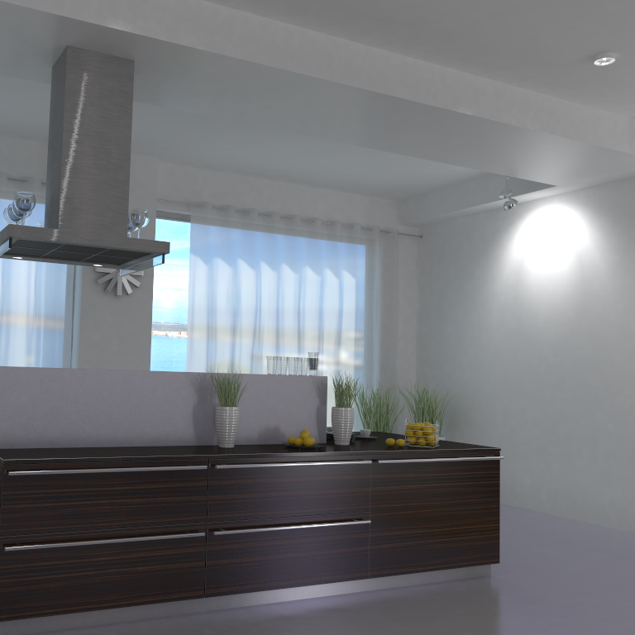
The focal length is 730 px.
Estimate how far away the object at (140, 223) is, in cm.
468.2
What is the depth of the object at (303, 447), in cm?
457.4
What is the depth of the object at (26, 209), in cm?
432.5
